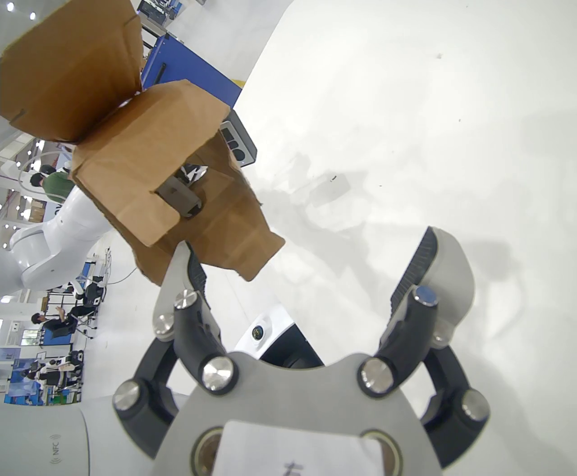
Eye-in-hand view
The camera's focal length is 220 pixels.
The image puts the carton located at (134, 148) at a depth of 10.3 cm.
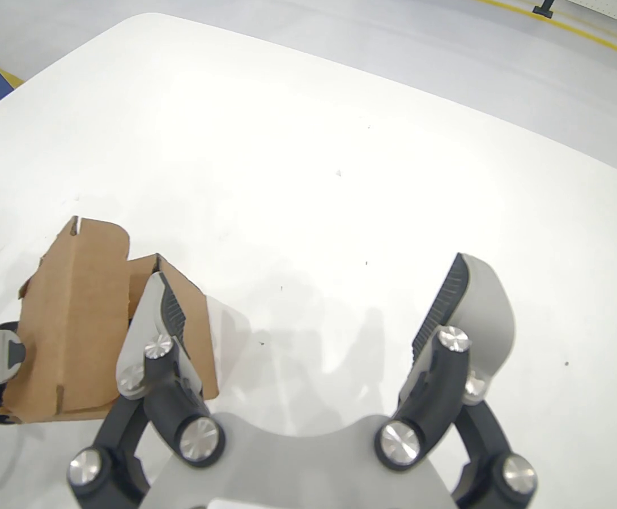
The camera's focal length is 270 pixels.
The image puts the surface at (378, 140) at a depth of 31.8 cm.
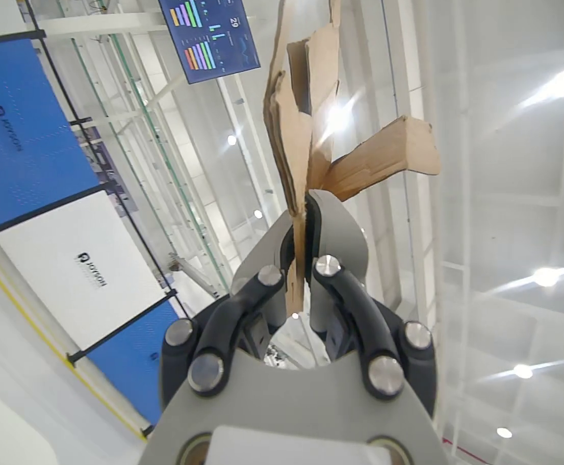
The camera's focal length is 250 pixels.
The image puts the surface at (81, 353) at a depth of 272.9 cm.
